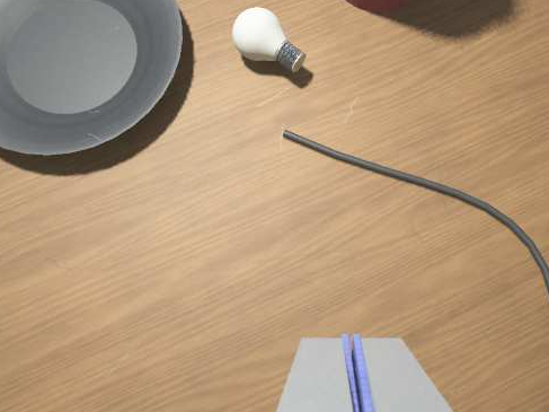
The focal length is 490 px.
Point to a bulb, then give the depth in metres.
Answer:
(265,38), 0.285 metres

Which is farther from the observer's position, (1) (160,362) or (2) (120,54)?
(2) (120,54)

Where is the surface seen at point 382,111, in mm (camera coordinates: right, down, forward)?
(67, -59, 300)

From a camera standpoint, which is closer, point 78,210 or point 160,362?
point 160,362

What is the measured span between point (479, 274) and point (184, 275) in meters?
0.168

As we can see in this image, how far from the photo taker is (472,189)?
286mm

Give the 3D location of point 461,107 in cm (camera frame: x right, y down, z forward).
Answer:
(11.7, -6.1, 29.8)

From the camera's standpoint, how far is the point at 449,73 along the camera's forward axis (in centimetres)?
30.4

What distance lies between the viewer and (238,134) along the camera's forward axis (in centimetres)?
29.9

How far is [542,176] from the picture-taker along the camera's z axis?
0.286 meters

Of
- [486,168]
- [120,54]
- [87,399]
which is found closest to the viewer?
[87,399]

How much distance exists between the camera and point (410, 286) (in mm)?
275

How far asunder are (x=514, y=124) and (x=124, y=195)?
24.1 centimetres

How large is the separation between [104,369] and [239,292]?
8.2 cm

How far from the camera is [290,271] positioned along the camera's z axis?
279 millimetres

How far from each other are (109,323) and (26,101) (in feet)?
0.475

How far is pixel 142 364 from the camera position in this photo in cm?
27.1

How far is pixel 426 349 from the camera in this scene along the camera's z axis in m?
0.266

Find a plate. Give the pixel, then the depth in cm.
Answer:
(59, 46), 31.3 cm
